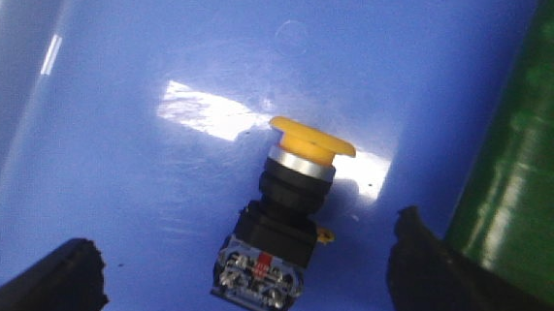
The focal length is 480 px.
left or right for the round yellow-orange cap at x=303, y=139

right

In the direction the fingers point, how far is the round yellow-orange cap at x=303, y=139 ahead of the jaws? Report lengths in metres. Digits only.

0.080

